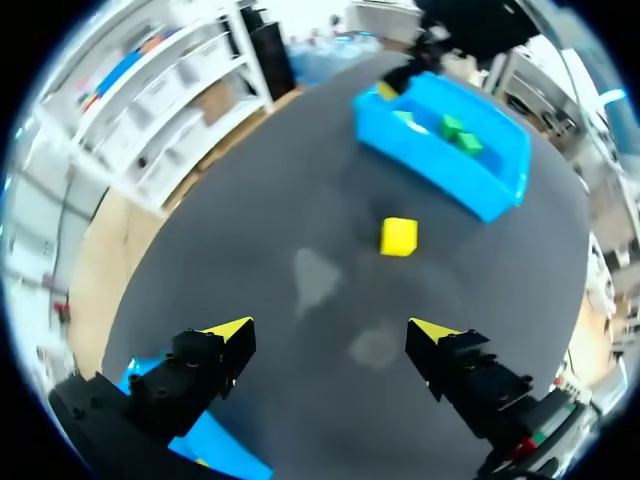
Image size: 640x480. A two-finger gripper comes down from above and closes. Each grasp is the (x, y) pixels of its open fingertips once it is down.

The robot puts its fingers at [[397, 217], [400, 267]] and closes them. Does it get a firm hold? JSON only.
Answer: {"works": true}

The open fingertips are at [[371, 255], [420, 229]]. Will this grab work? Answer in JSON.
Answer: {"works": true}

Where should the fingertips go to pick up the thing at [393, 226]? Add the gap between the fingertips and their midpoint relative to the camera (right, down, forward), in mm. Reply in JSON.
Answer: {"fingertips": [[372, 239], [419, 242]], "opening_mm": 54, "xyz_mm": [73, -4, 223]}

